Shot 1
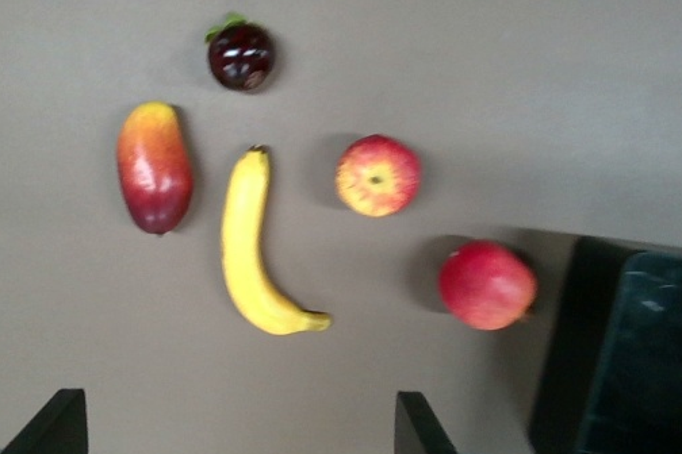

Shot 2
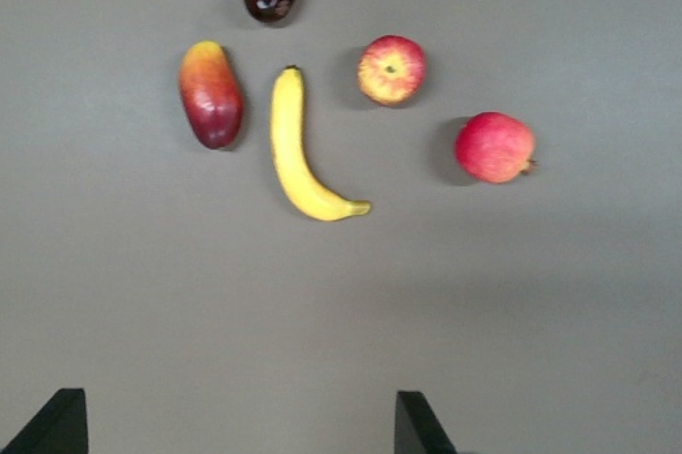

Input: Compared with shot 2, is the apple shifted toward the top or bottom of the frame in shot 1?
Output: bottom
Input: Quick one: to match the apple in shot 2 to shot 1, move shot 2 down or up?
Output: down
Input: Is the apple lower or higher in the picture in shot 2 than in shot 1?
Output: higher
